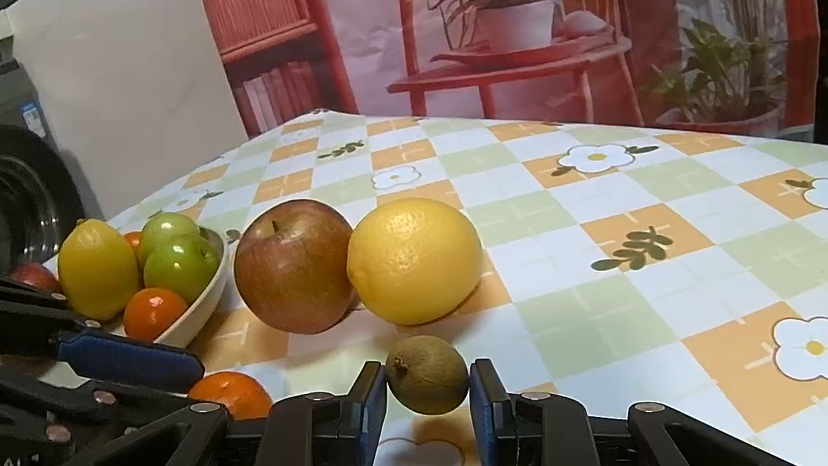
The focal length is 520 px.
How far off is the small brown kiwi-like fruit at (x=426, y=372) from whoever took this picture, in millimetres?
145 millimetres, roughly.

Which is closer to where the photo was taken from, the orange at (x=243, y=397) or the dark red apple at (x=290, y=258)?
The orange is nearer.

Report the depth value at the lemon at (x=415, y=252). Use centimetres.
It's about 21.2 centimetres away.

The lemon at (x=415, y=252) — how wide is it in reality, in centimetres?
About 5.8 centimetres.

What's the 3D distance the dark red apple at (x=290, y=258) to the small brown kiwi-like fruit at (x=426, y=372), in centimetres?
Roughly 10.4 centimetres.

